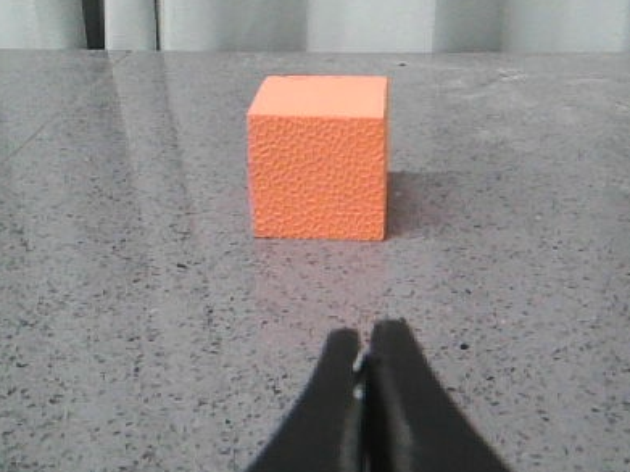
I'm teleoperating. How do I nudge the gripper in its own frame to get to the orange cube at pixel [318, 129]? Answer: left by 2.5 centimeters, then down by 3.2 centimeters, then forward by 22.2 centimeters
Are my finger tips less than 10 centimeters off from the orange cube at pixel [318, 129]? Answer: no
